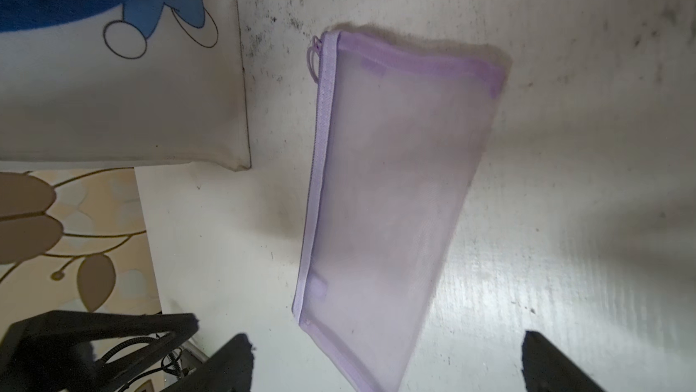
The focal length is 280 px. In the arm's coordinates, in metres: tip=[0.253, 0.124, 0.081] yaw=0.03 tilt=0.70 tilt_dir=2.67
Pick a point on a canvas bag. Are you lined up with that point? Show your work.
Canvas bag: at (105, 112)
Spot straight below the gripper: (463, 274)
Offset right in the image: about -0.240 m
Offset up in the image: about 0.087 m
Image right, in the arm's axes = (cos(yaw), sin(yaw)) = (cos(0.03), sin(0.03)) = (1.000, 0.030)
Image up, in the arm's axes = (-sin(yaw), cos(yaw)) = (-0.030, 1.000)
Move = offset right * image right + offset up * image up = -0.240 * (1.000, 0.030) + 0.087 * (-0.030, 1.000) = (-0.243, 0.080) m
Target = tip + move = (0.253, 0.124) + (-0.243, 0.080) = (0.010, 0.204) m
Distance to move = sqrt((-0.243)^2 + 0.080^2) = 0.256 m
Lined up (within 0.02 m)? 0.256 >= 0.02, so no
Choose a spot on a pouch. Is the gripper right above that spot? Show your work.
Pouch: at (386, 206)
Spot straight below the gripper: (463, 274)
Offset right in the image: about -0.052 m
Offset up in the image: about 0.029 m
Image right, in the arm's axes = (cos(yaw), sin(yaw)) = (cos(0.03), sin(0.03)) = (1.000, 0.030)
Image up, in the arm's axes = (-sin(yaw), cos(yaw)) = (-0.030, 1.000)
Move = offset right * image right + offset up * image up = -0.052 * (1.000, 0.030) + 0.029 * (-0.030, 1.000) = (-0.053, 0.027) m
Target = tip + move = (0.253, 0.124) + (-0.053, 0.027) = (0.200, 0.151) m
Distance to move = sqrt((-0.053)^2 + 0.027^2) = 0.059 m
Lined up (within 0.02 m)? 0.059 >= 0.02, so no
